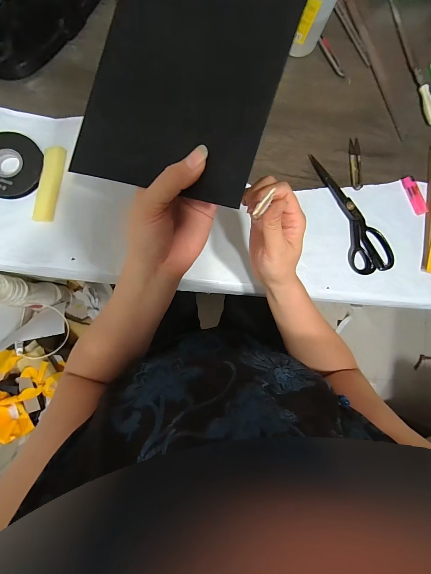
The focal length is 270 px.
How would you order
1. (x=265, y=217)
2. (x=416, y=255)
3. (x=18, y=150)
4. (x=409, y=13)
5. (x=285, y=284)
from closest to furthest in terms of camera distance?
1. (x=265, y=217)
2. (x=285, y=284)
3. (x=18, y=150)
4. (x=416, y=255)
5. (x=409, y=13)

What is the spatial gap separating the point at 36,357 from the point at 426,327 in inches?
61.11

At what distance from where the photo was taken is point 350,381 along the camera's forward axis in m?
0.371

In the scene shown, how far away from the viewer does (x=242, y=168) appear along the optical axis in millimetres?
192

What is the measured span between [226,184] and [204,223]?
0.062m

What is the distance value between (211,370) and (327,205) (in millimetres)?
372

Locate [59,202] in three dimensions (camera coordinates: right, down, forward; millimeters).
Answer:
(-252, -137, 431)

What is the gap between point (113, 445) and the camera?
0.222 meters

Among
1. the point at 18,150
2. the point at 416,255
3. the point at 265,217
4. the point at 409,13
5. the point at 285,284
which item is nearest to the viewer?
the point at 265,217

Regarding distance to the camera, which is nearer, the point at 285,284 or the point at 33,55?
the point at 285,284

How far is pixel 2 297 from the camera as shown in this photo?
729 mm

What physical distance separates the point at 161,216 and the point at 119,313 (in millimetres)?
125

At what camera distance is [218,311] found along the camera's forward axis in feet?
2.153

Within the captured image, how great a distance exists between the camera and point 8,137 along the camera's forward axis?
0.437 metres

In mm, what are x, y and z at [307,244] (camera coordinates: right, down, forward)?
(168, -78, 487)

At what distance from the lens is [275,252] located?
0.286 m

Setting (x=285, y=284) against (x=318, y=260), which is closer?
(x=285, y=284)

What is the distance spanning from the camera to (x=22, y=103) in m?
0.479

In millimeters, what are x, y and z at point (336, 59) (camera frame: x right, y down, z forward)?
(235, -445, 521)

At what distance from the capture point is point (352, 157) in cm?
51.2

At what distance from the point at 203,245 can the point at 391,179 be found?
0.465 meters

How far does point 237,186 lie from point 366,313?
48.98 inches

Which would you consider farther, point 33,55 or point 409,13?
point 409,13
